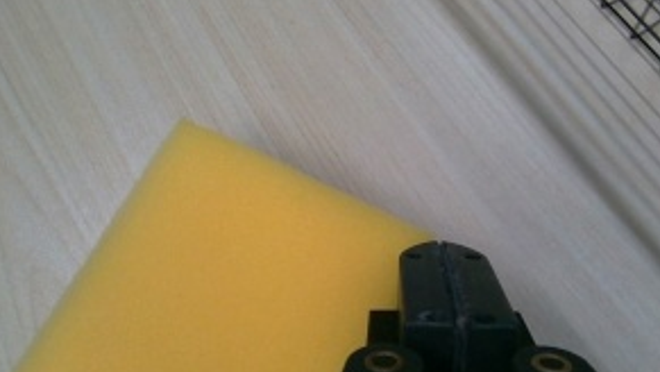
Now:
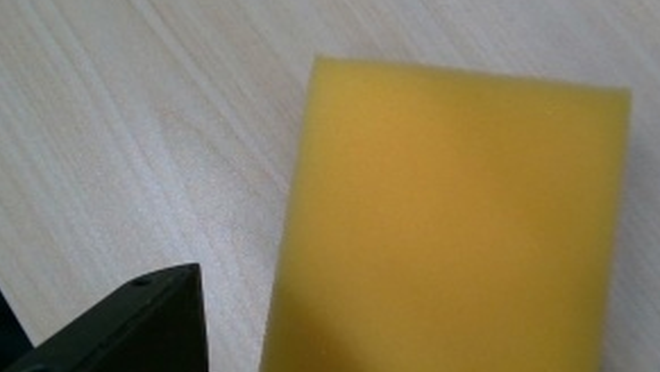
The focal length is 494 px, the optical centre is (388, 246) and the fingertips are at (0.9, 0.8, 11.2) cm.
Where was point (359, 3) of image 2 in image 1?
[180, 76]
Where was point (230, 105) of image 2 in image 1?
[53, 161]
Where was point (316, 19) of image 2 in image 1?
[141, 88]
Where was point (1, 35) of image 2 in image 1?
out of view
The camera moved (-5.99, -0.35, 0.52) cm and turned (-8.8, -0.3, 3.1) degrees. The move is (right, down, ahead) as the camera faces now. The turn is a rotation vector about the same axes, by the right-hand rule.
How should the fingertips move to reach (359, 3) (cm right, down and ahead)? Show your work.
Match in image 1: (180, 76)
Lens distortion: small
Corrected for the turn = (180, 76) rotated by (8.8, 0.3, -3.1) degrees = (158, -1)
Disparity in x = 158 - 359 = -201 px
Pixels from centre = 158 - 388 = -230 px
Depth = (focal length × move right - pixels from centre × move ahead) / disparity = (494 × (-5.99) - (-230) × 0.52) / (-201) = (-2959.06 - (-119.6)) / (-201) = -2839.46 / (-201) = 14.1 cm
Right of the camera = (x - centre x) × depth / focal length = (359 - 388) × 14.1 / 494 = -0.8 cm
Down from the camera = (y - centre y) × depth / focal length = (3 - 246) × 14.1 / 494 = -6.9 cm
From the fingertips = (right, down, depth) - fingertips = (-0.8, -6.9, 14.1) - (0.9, 0.8, 11.2) = (-1.7, -7.7, 2.9) cm
Between the fingers? no
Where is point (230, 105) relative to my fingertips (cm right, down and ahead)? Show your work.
Match in image 1: (53, 161)
Lens distortion: small
Corrected for the turn = (53, 161) rotated by (8.8, 0.3, -3.1) degrees = (38, 100)
Disparity in x = 38 - 230 = -192 px
Pixels from centre = 38 - 388 = -350 px
Depth = (focal length × move right - pixels from centre × move ahead) / disparity = (494 × (-5.99) - (-350) × 0.52) / (-192) = (-2959.06 - (-182)) / (-192) = -2777.06 / (-192) = 14.5 cm
Right of the camera = (x - centre x) × depth / focal length = (230 - 388) × 14.5 / 494 = -4.6 cm
Down from the camera = (y - centre y) × depth / focal length = (105 - 246) × 14.5 / 494 = -4.1 cm
From the fingertips = (right, down, depth) - fingertips = (-4.6, -4.1, 14.5) - (0.9, 0.8, 11.2) = (-5.5, -4.9, 3.3) cm
Between the fingers? no
